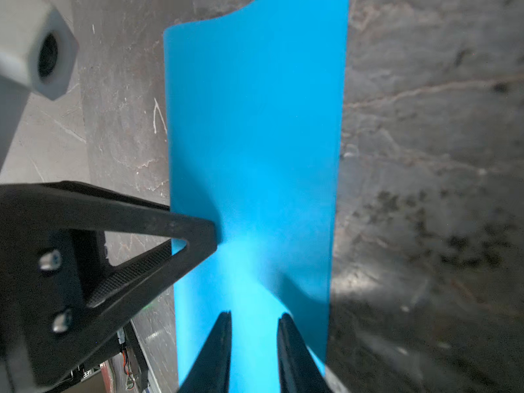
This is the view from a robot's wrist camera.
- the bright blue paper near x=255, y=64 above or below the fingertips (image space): above
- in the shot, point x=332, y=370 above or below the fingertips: below
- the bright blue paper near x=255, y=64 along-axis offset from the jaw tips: 4 cm
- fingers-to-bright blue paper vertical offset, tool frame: up 9 cm
